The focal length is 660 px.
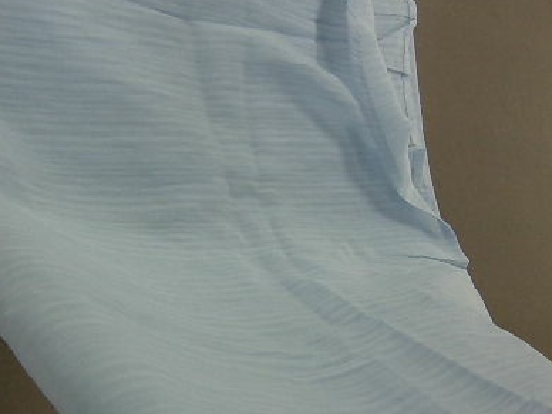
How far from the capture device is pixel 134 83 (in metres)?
0.37

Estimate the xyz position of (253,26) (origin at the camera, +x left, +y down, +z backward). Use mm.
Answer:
(14, -114, -423)

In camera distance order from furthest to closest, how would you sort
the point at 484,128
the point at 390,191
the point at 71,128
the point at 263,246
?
the point at 484,128, the point at 390,191, the point at 263,246, the point at 71,128

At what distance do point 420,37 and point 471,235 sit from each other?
0.16 meters

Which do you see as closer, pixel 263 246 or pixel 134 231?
pixel 134 231

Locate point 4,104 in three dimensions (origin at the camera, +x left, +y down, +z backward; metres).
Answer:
(0.139, -0.053, -0.331)

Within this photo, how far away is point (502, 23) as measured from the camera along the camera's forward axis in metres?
0.57

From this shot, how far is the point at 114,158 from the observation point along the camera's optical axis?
1.165 ft

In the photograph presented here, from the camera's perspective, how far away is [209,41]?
1.323ft

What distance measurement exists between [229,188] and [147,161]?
0.179ft

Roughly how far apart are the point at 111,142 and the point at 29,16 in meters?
0.08

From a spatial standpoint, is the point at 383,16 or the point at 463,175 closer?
the point at 383,16

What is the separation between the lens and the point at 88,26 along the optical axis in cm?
35.5

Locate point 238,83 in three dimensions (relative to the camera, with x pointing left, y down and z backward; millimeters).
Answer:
(23, -76, -410)

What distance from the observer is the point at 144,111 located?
14.36 inches

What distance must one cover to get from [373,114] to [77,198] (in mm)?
224

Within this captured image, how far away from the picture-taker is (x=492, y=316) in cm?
53.3

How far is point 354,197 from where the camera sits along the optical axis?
45.6 centimetres

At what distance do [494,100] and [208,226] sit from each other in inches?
11.49

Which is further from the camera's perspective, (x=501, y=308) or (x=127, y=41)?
(x=501, y=308)

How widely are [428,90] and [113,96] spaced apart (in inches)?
10.18

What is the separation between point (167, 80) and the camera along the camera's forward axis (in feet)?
1.25

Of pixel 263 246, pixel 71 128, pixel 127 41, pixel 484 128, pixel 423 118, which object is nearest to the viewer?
pixel 71 128
